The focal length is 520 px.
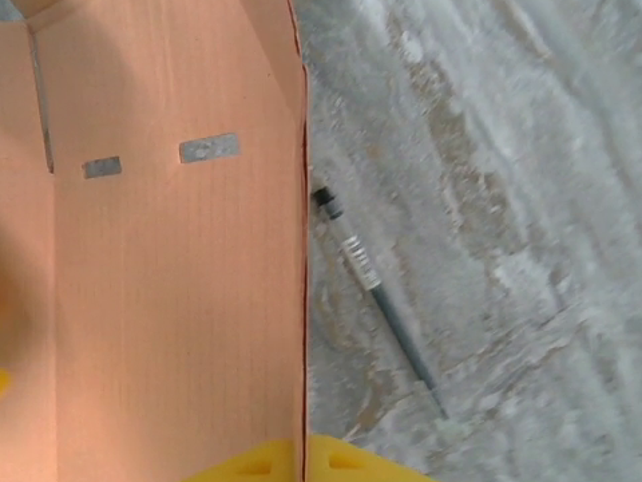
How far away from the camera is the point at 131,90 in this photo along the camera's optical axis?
17.3 centimetres

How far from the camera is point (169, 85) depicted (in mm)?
166

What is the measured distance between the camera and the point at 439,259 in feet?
0.918

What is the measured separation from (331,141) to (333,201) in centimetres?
3.1

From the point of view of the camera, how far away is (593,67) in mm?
358

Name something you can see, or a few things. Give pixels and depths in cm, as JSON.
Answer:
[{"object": "marble table", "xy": [532, 213], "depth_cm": 31.7}, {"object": "thin black pen-like rod", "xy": [379, 300], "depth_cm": 25.5}]

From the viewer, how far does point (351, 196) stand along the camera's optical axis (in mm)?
257

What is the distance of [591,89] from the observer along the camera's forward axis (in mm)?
355

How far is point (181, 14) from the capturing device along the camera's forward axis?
0.527ft

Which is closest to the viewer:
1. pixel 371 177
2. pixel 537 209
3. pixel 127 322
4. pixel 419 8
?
pixel 127 322

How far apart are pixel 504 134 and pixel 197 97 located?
20.9cm

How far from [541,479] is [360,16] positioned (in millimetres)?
275

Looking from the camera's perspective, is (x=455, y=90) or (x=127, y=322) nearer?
(x=127, y=322)

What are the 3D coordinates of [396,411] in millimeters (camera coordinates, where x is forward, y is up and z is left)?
(257, -85, -37)

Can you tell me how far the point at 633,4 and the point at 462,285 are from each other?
0.260 metres

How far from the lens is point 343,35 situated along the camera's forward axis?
264 mm

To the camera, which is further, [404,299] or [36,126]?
[404,299]

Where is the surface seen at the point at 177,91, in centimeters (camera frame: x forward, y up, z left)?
(16.5, 4.7, 4.6)
